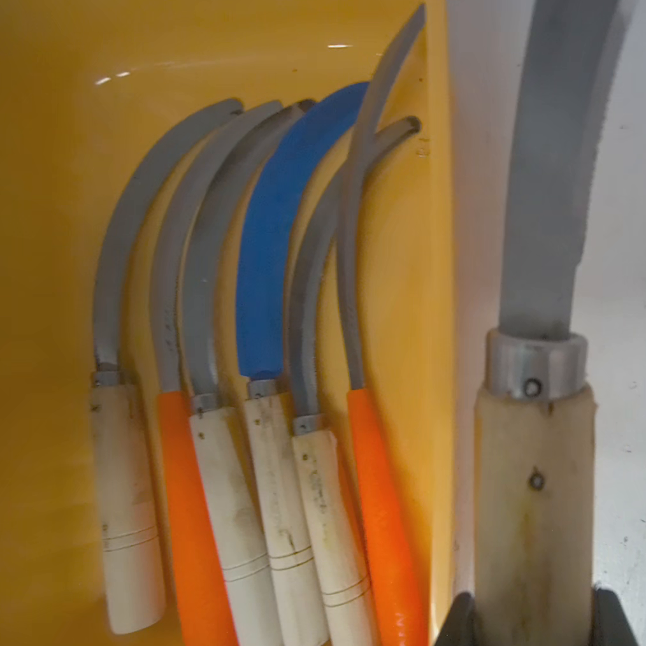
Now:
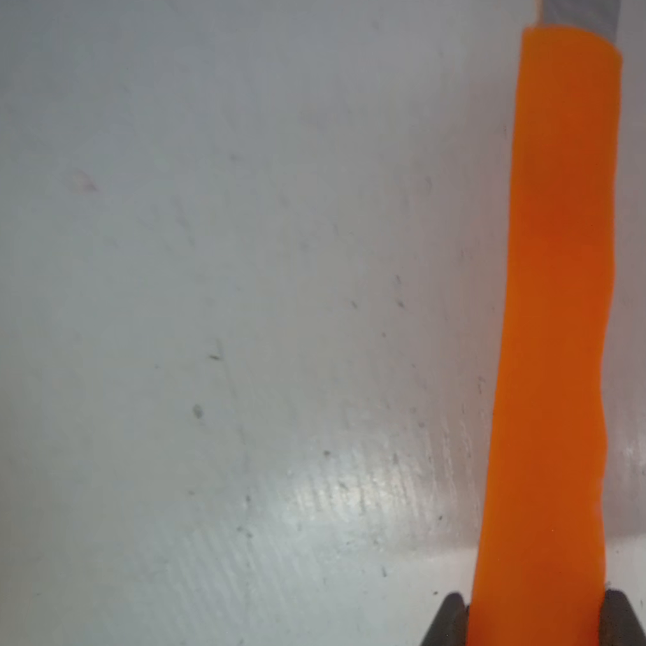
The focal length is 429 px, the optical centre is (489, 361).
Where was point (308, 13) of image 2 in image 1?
out of view
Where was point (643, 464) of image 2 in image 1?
out of view
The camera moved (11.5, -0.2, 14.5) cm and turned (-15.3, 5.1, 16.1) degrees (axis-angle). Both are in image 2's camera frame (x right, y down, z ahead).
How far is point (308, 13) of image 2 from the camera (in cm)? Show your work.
Same point in image 1: out of view, so can't triangulate
Depth ≈ 7.3 cm
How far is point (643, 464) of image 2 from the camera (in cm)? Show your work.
Same point in image 1: out of view, so can't triangulate
Depth ≈ 10.0 cm
